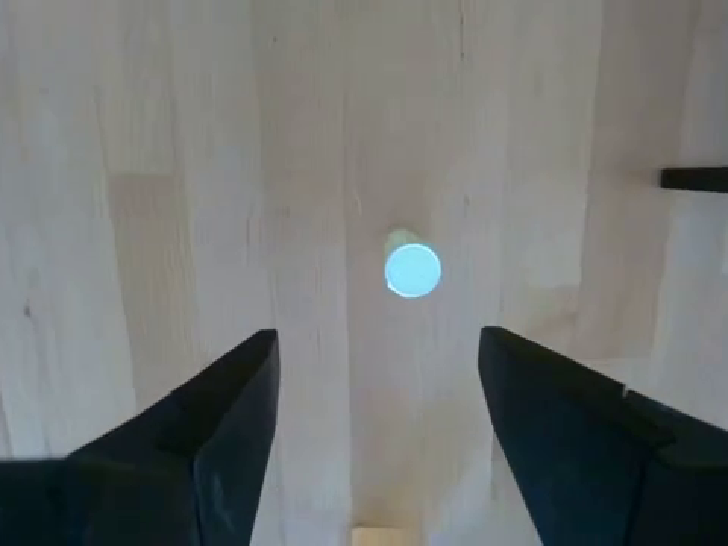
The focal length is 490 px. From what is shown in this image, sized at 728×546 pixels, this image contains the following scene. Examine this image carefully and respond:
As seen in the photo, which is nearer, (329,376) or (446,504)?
(329,376)

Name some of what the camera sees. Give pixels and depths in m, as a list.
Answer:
- yellowish medicine bottle (413, 272): 0.232 m

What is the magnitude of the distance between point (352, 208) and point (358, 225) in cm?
1.1

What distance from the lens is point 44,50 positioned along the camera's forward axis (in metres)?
0.27

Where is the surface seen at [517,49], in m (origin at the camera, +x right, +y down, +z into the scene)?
(0.084, -0.122, 0.271)

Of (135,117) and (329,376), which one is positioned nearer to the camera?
(135,117)

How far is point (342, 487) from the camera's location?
0.33 m

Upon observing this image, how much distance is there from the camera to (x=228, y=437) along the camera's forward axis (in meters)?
0.07

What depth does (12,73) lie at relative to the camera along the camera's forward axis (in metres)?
0.27

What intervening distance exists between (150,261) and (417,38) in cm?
20.4

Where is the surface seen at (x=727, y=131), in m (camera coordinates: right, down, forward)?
(0.202, -0.079, 0.282)

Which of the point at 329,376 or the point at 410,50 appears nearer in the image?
the point at 410,50

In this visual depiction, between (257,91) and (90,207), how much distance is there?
0.12 m

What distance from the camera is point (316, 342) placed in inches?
12.17

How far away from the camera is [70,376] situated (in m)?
0.31

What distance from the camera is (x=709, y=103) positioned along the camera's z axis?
278 mm

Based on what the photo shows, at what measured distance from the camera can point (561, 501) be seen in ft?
0.25

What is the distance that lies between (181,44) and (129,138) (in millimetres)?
62
